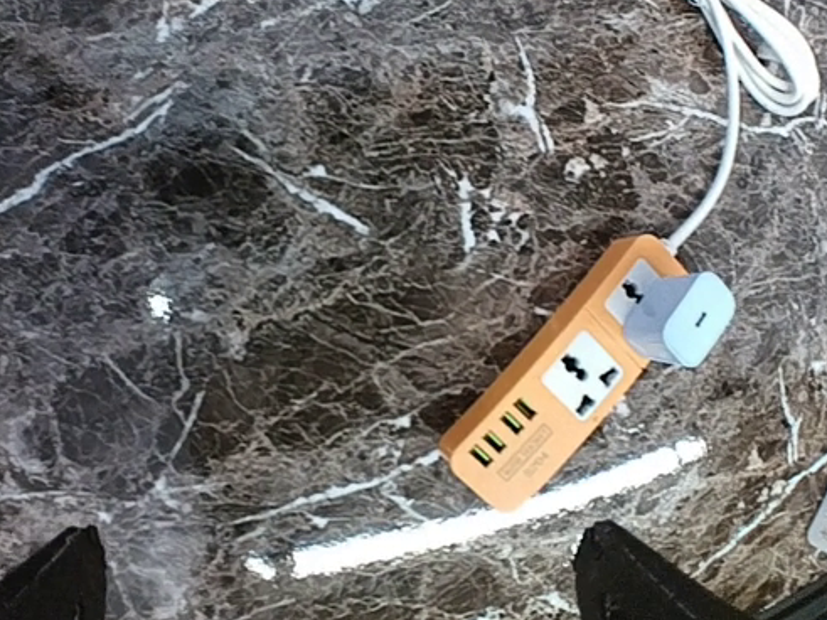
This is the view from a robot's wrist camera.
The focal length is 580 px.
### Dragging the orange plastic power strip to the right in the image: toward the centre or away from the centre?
Away from the centre

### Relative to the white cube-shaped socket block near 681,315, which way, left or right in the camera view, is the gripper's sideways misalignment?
Left

